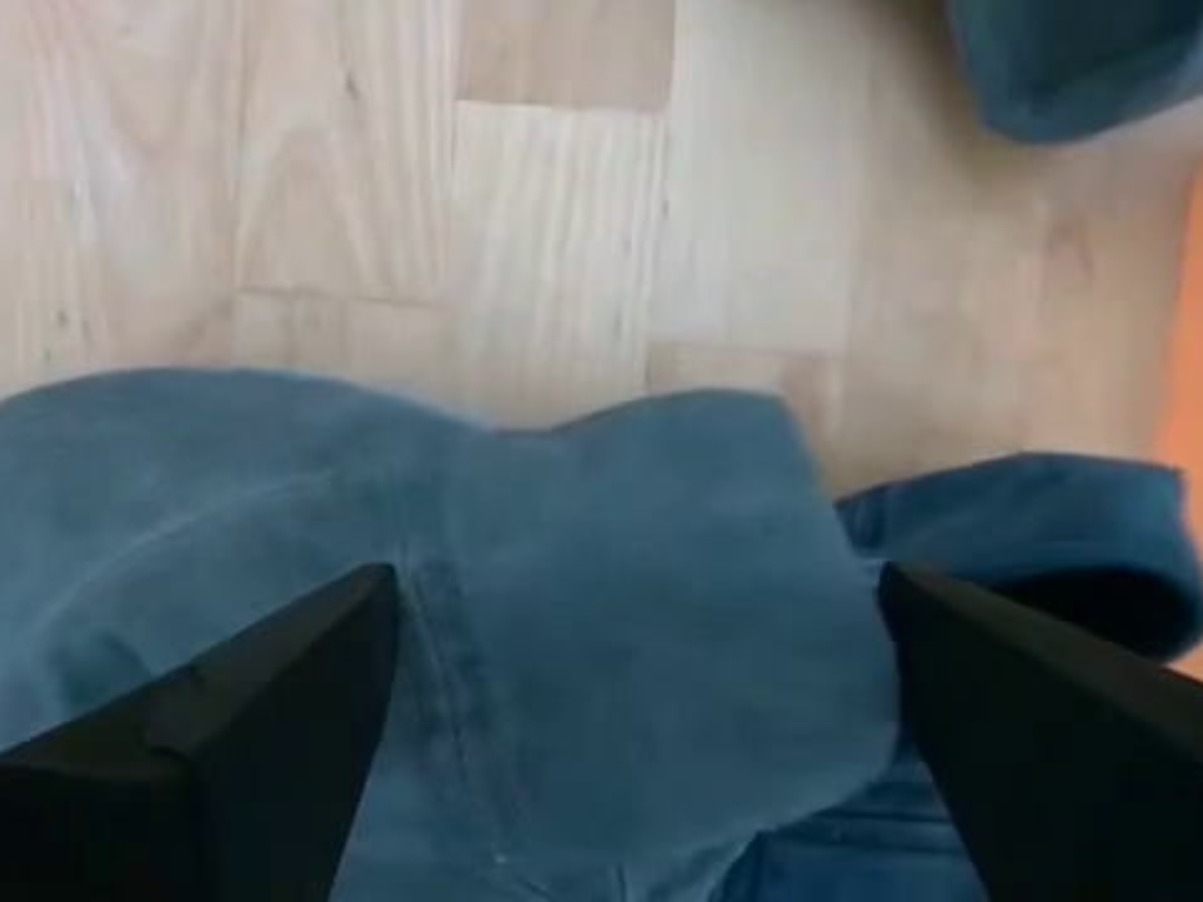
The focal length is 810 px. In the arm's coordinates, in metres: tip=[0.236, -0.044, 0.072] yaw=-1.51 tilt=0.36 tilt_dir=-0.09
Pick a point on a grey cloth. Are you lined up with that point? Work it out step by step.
Grey cloth: at (642, 710)
Going straight down, the gripper lands at: (625, 585)
Gap right in the picture ≈ 0.002 m
Gap up in the picture ≈ -0.016 m
Picture right, in the arm's axes = (cos(yaw), sin(yaw)) = (cos(-1.51), sin(-1.51)) = (0.061, -0.998)
Picture up, in the arm's axes = (-sin(yaw), cos(yaw)) = (0.998, 0.061)
Move = gap right × picture right + gap up × picture up = 0.002 × (0.061, -0.998) + (-0.016) × (0.998, 0.061) = (-0.016, -0.003) m
New position = tip + move = (0.236, -0.044) + (-0.016, -0.003) = (0.220, -0.047) m
Length of the move = √((-0.016)² + (-0.003)²) = 0.016 m
Lined up (within 0.02 m)? 0.016 < 0.02, so yes
